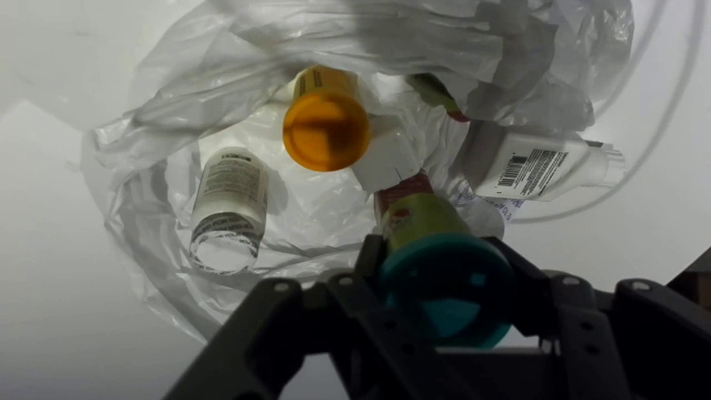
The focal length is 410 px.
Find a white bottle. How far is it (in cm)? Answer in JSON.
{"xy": [230, 202], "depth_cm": 24.7}
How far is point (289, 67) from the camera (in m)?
0.21
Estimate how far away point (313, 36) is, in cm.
20.5
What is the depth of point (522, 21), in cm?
21.6
